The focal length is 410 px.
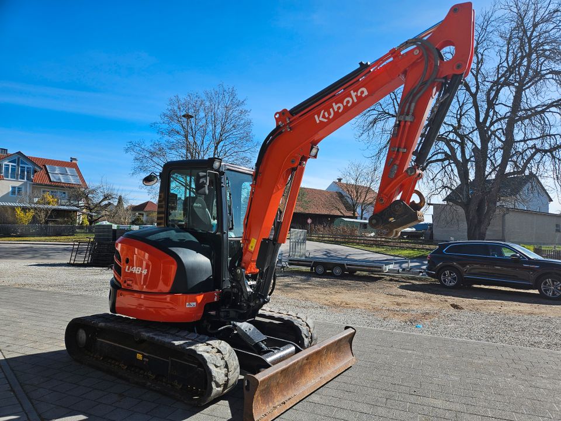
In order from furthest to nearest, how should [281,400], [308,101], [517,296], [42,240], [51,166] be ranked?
[51,166] → [42,240] → [517,296] → [308,101] → [281,400]

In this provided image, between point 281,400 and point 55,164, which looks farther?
point 55,164

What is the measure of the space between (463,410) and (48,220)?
49.4 metres

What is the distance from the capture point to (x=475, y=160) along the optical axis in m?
22.2

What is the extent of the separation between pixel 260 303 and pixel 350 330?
1.37 metres

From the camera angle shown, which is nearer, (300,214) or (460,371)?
(460,371)

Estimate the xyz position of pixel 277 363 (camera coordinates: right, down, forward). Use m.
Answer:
(-0.03, 1.63, 4.34)

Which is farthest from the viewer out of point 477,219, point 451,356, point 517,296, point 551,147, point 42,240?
point 42,240

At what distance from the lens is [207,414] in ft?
13.3

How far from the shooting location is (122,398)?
438cm

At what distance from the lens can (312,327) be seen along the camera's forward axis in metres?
5.60

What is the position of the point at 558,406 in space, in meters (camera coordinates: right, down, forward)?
(2.99, 2.11, 4.38)

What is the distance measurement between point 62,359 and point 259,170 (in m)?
3.73

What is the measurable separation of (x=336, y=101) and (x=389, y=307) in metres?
7.06

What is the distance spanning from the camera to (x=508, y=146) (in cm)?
2123

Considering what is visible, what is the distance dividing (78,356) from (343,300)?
7351 mm

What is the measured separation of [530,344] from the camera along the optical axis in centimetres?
704

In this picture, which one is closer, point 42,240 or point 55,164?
point 42,240

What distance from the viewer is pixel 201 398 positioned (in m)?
3.98

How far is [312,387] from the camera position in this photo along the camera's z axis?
14.8ft

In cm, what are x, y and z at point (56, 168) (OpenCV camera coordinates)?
(-2892, -539, 5256)

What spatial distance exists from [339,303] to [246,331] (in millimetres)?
6611

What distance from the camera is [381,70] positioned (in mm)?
4520
